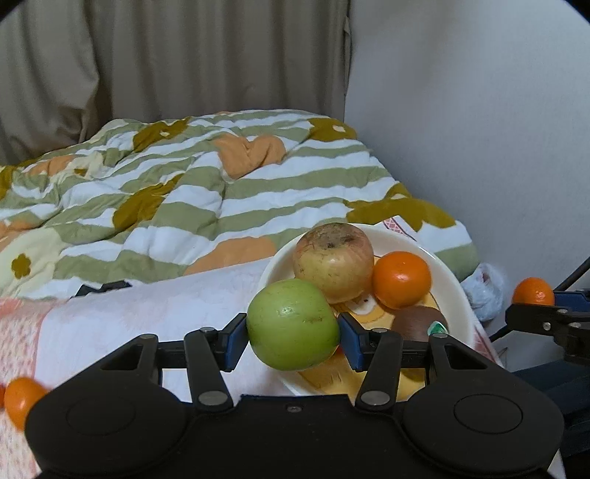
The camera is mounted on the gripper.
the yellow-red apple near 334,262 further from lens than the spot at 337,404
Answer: Yes.
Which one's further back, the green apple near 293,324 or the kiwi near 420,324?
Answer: kiwi
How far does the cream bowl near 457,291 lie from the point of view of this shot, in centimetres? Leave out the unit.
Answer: 23.9
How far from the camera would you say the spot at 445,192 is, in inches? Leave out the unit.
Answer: 29.5
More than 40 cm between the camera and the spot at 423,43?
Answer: Yes.
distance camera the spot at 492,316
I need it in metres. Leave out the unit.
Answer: 0.592
